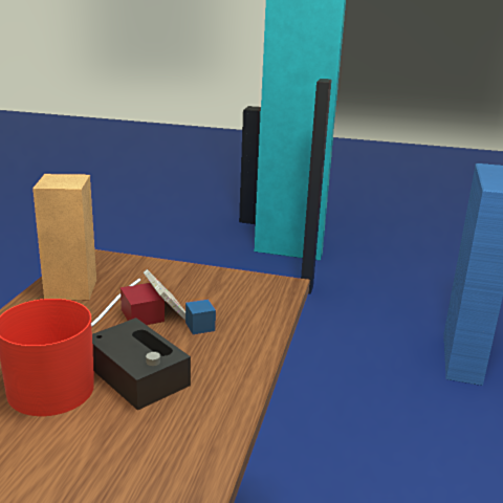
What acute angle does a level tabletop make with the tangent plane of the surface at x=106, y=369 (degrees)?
90

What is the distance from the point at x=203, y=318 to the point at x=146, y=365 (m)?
0.191

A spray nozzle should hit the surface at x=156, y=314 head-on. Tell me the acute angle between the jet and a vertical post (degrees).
90

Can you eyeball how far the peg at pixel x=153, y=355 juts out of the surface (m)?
0.010

